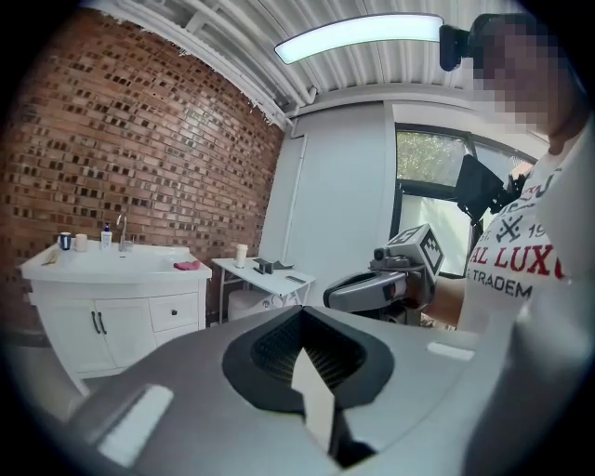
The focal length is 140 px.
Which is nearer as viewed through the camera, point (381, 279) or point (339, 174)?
point (381, 279)

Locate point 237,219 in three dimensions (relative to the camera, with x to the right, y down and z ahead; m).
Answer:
(-0.852, -0.219, 1.784)

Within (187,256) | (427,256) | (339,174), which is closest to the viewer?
(427,256)

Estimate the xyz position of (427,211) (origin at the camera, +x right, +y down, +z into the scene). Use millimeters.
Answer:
(1317, -257, 1158)

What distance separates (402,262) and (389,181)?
156.5cm

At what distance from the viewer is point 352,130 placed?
1.55 meters

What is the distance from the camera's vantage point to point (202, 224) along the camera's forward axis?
1358mm

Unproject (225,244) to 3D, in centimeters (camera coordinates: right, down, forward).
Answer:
(-95.8, 11.3, 165.3)

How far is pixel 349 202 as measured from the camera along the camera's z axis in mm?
1512

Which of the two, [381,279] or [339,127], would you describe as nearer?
[381,279]

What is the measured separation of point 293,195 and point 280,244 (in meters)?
0.67

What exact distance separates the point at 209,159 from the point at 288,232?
1.31 metres

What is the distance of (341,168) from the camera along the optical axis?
158.2 cm

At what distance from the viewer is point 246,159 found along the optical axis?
5.727 ft

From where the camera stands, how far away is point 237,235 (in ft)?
5.96

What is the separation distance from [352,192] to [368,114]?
4.065 feet

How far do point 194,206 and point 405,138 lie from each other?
2.55 metres

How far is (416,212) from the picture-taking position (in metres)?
1.21

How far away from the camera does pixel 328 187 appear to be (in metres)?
1.64

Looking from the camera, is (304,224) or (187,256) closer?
(187,256)

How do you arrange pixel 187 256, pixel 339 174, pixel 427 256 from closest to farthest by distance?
pixel 427 256, pixel 187 256, pixel 339 174

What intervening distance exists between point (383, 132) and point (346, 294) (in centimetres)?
207.9

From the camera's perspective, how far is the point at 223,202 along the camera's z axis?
5.134 feet
